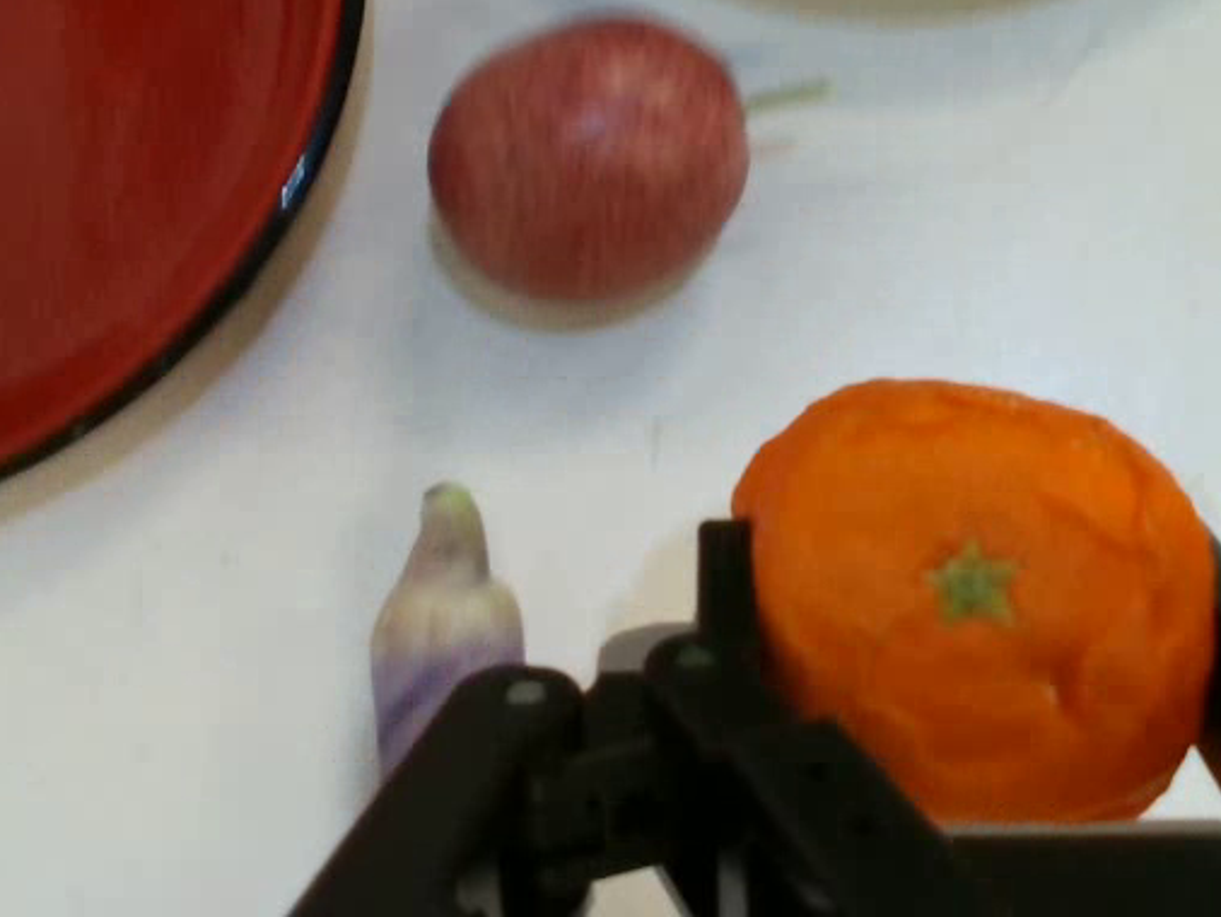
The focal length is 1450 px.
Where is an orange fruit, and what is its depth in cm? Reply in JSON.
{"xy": [985, 568], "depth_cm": 14.8}
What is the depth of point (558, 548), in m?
0.321
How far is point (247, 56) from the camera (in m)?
0.337
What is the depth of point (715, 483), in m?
0.322
